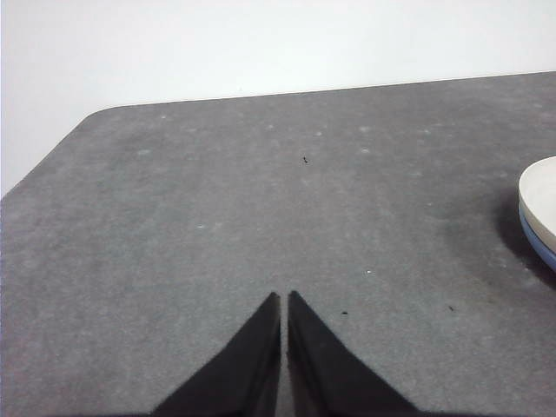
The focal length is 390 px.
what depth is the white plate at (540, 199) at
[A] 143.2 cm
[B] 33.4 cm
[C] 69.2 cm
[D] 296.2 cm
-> B
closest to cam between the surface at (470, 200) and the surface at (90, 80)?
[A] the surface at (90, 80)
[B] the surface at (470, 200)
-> B
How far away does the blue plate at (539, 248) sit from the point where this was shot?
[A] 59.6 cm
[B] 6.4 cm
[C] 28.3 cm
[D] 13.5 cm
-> C
